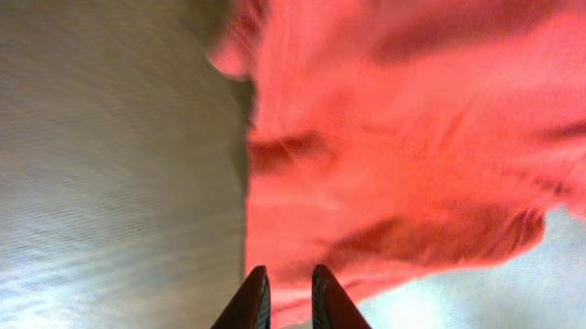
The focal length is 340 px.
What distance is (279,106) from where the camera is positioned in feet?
0.587

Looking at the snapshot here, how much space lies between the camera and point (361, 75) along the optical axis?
18.2 centimetres

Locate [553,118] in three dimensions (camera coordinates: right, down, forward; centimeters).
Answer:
(17.0, -3.0, 21.6)

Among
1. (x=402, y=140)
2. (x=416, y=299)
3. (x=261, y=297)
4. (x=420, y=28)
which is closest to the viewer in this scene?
(x=261, y=297)

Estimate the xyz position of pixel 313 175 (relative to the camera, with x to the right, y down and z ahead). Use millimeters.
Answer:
(12, 6, 198)

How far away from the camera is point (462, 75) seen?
7.57 inches

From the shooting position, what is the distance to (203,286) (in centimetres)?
21.5

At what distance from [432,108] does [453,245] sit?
0.098 metres

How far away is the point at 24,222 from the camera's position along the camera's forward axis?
17.8 centimetres

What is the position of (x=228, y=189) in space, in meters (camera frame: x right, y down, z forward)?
(-0.037, 0.015, 0.194)

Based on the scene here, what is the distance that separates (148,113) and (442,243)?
0.658 feet

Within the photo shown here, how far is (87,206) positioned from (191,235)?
5.8 centimetres

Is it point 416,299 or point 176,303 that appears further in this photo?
point 416,299

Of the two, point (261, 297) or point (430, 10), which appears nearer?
point (261, 297)

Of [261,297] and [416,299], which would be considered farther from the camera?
[416,299]

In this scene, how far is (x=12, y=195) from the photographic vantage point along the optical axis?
0.172 meters

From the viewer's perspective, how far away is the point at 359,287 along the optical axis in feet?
0.779

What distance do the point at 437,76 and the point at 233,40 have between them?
4.50 inches

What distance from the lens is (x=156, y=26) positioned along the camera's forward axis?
156 millimetres

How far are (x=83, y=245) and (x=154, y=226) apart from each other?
41 millimetres

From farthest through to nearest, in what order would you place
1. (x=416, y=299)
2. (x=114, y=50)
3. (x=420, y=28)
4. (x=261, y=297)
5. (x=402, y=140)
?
(x=416, y=299) > (x=402, y=140) > (x=420, y=28) > (x=114, y=50) > (x=261, y=297)

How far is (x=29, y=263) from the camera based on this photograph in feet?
0.615

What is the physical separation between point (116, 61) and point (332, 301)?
0.149 meters
